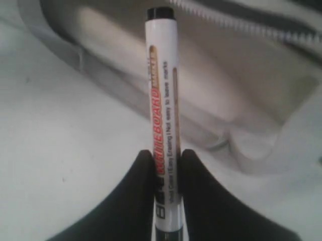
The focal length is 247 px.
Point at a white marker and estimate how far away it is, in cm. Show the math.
Pixel: (163, 105)
Edge pixels: (152, 125), (178, 123)
Apparent span = √((178 - 152)² + (125 - 123)²) = 26 px
Actual span ≈ 1.1 cm
Distance from the camera = focal length × actual span / apparent span = 247 × 1.1 / 26 = 10.5 cm
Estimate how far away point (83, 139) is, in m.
0.228
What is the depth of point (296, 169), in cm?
24.1
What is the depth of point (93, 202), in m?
0.217
